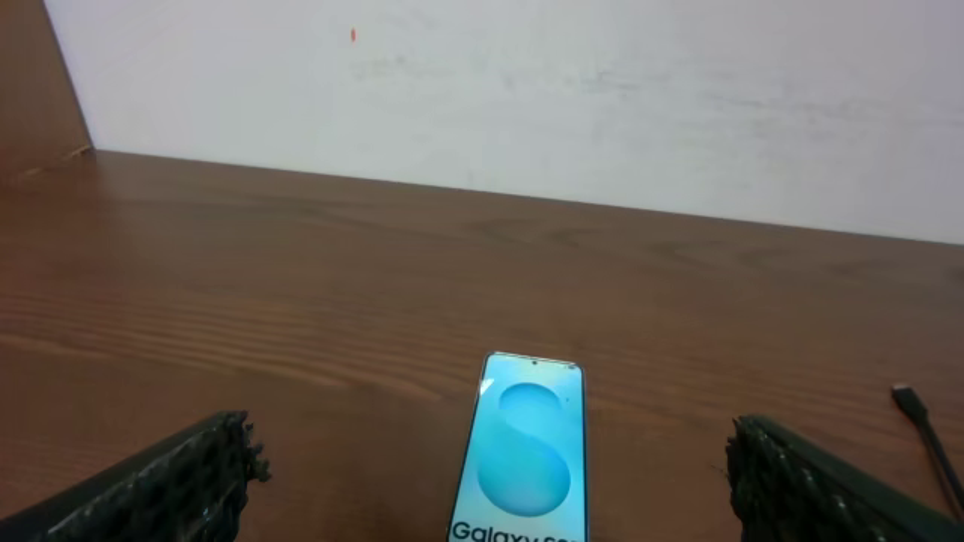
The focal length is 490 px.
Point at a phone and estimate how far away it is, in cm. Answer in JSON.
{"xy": [520, 499], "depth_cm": 25.1}
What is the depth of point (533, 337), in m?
0.380
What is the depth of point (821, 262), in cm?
53.2
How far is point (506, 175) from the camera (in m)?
0.603
